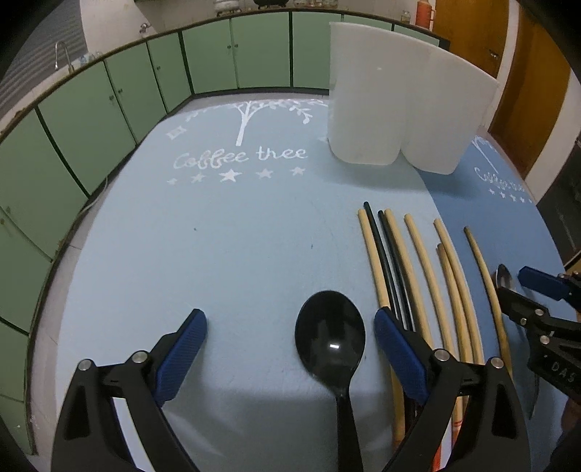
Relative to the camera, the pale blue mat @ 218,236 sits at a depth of 0.14 m.
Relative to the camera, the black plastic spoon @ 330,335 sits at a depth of 0.09 m.
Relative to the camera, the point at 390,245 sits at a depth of 0.14 m.
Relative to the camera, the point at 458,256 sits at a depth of 0.13 m.
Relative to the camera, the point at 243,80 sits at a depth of 1.46 m.
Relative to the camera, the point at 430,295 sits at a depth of 0.12 m.
